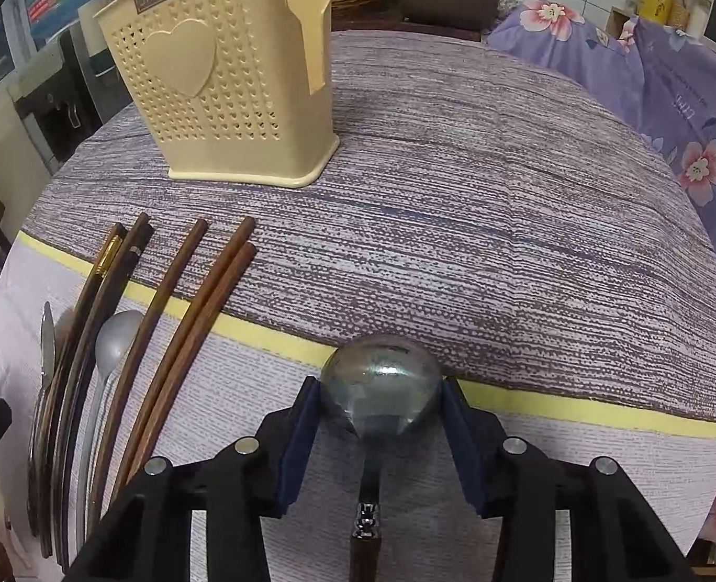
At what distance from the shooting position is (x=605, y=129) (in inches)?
9.18

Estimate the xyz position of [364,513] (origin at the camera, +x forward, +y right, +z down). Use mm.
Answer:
(84, 1, 70)

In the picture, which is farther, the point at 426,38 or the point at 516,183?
the point at 426,38

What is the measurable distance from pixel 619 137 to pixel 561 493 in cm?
35.5

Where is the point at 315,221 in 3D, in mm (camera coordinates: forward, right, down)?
(174, -23, -38)

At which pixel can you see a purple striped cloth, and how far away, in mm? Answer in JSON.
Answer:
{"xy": [484, 227], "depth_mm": 165}

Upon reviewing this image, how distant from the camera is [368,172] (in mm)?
194

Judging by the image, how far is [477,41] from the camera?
0.482 metres

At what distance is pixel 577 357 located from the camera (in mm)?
120

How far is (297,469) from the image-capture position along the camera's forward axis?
0.077 metres

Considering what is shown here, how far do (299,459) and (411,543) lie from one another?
58 mm

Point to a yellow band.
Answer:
[589,411]

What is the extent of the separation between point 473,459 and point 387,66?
381 millimetres

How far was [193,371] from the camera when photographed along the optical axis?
5.21 inches

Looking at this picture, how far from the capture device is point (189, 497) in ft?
0.202

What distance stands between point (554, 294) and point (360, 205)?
0.377 feet

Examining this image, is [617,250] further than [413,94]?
No

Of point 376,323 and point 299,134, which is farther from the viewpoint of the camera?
point 299,134

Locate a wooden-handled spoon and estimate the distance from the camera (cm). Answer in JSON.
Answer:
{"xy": [382, 384], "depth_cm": 10.1}

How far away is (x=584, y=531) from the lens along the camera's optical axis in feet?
0.145
